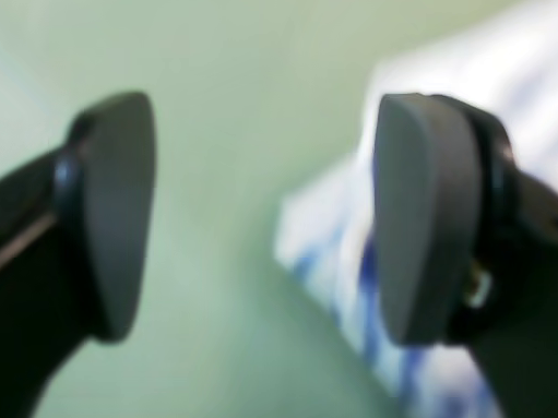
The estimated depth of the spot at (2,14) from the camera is 9.4 inches.
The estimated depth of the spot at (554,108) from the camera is 7.5 inches.
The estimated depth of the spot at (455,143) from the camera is 3.5 inches.
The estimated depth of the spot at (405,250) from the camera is 3.8 inches.
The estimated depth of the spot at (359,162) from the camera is 8.2 inches.
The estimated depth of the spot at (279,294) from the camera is 8.0 inches.
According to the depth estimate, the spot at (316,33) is 8.7 inches from the camera.
